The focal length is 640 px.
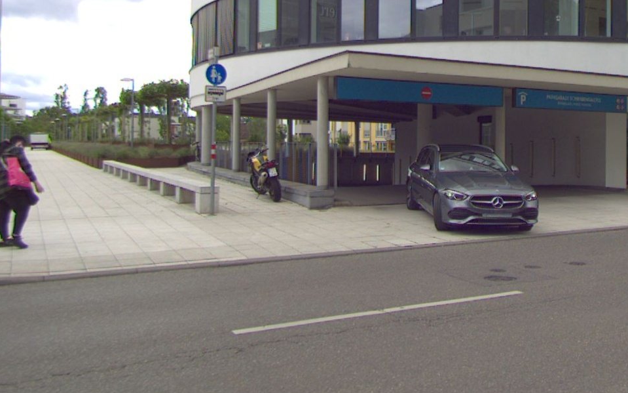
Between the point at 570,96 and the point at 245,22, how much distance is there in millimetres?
13597

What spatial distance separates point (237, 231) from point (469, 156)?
5.70 meters

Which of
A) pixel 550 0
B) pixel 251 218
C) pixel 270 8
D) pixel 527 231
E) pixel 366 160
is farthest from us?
pixel 366 160

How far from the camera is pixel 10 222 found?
978 centimetres

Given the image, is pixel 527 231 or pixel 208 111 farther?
pixel 208 111

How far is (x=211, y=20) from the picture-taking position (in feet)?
88.6

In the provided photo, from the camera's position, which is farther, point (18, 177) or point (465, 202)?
point (465, 202)

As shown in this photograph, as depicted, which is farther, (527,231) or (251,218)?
(251,218)

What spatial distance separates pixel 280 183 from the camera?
16.3 meters

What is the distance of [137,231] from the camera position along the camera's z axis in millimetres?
9978

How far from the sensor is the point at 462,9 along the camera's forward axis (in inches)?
961

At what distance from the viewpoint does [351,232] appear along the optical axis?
10.2 metres

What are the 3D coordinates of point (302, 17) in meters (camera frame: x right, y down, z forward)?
(-0.38, -6.10, 22.65)

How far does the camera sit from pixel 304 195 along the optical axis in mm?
14582

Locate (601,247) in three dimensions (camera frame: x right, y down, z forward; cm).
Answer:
(405, 71, 878)

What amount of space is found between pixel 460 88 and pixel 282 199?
5.32 m

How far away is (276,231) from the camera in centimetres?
1005

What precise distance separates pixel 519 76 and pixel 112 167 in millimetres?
14180

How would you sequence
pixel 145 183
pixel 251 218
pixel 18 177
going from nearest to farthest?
pixel 18 177 < pixel 251 218 < pixel 145 183

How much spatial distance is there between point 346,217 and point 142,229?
3481mm

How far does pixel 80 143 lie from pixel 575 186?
101 ft

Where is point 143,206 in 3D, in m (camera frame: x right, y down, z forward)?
(-3.09, 0.14, 12.53)

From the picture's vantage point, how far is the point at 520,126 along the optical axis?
23538 millimetres
